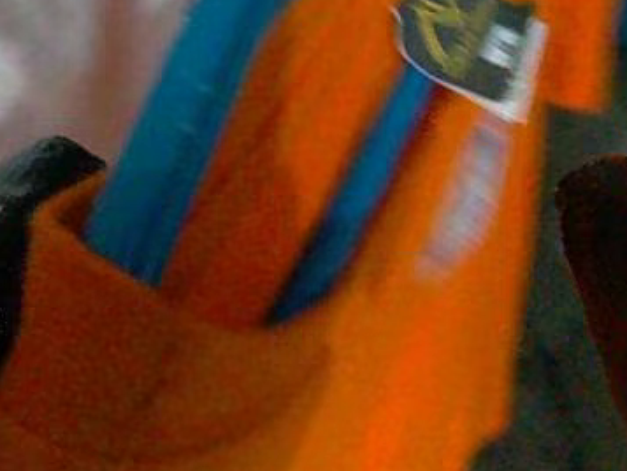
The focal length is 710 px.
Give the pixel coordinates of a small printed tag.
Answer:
(468,28)

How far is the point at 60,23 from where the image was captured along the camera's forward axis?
273mm

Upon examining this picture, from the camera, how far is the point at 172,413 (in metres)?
0.073

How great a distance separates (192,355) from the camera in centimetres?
7.1

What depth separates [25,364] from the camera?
0.066 m

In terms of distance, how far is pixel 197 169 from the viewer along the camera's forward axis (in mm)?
72

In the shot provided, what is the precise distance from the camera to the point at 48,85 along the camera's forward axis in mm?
283

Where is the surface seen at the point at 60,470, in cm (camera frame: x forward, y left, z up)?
(6.8, 2.4, -2.2)

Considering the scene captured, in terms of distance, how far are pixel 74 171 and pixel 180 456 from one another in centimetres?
3.2

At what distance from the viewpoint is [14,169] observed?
77 mm

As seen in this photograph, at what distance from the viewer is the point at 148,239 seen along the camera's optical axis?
0.223ft

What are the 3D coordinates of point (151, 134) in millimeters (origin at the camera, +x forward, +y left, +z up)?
(68, 16, 10)
